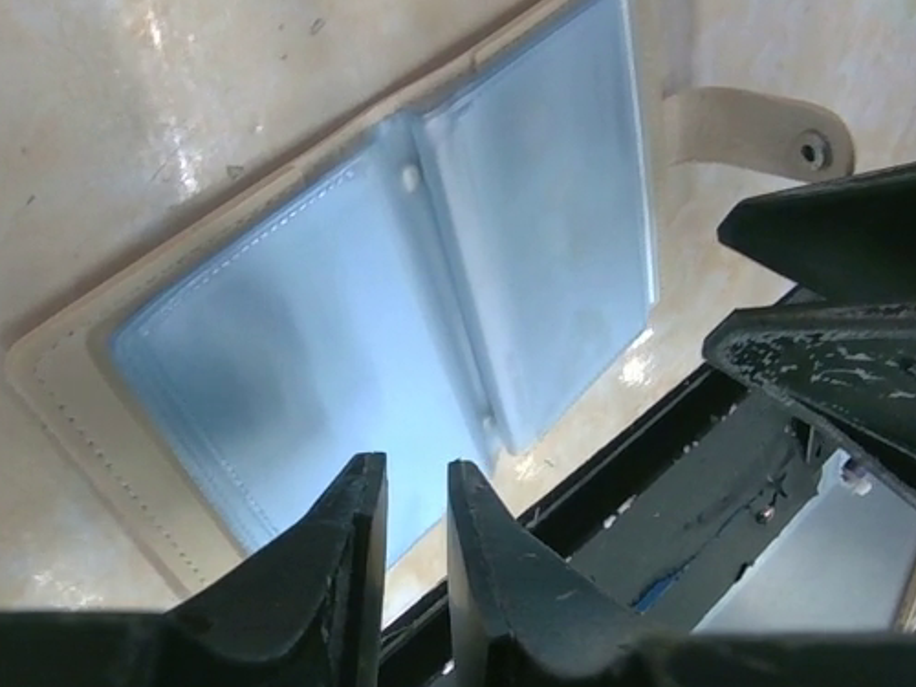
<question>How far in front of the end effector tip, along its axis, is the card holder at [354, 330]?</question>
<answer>1 inch.</answer>
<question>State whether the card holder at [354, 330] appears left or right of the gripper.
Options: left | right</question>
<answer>left</answer>
